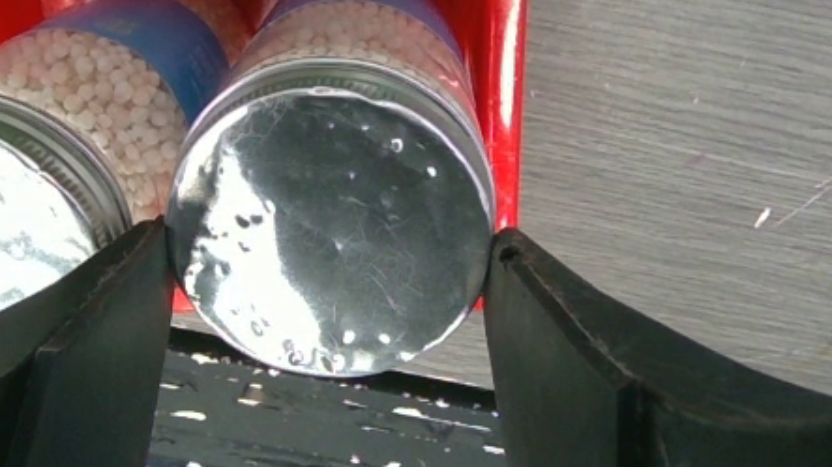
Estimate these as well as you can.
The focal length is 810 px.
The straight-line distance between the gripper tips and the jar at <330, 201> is two centimetres.
